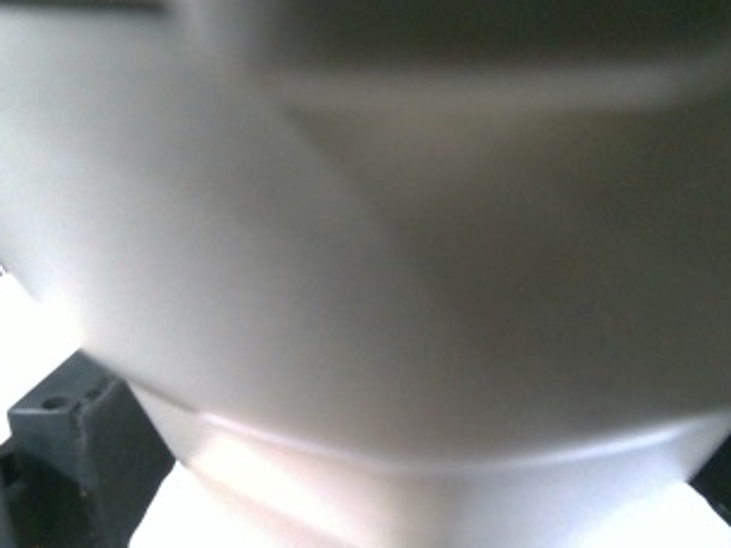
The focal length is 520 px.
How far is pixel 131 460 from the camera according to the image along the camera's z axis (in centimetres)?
7.5

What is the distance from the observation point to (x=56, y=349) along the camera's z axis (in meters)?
0.21

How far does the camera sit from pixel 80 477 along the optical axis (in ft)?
0.22

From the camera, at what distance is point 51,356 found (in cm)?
21.2

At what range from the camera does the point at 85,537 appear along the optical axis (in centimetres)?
6.9

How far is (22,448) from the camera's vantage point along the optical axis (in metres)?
0.07

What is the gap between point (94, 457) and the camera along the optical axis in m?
0.07

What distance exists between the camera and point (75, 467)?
6.6cm

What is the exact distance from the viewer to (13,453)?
0.222 feet
